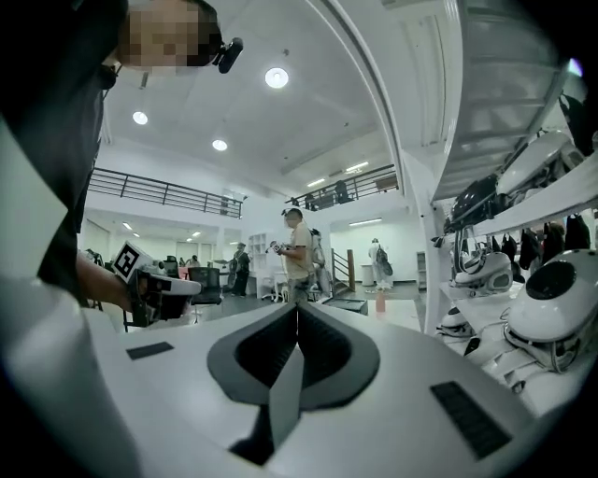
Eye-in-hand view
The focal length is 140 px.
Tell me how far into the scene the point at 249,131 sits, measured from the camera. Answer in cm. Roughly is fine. That's 446 cm.
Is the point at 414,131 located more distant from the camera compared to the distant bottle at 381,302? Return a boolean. True
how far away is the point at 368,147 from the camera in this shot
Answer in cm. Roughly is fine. 557 cm from the camera.
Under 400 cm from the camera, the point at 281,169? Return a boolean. False
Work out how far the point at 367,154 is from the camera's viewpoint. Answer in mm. Around 6001 mm.
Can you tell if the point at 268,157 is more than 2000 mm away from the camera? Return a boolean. True
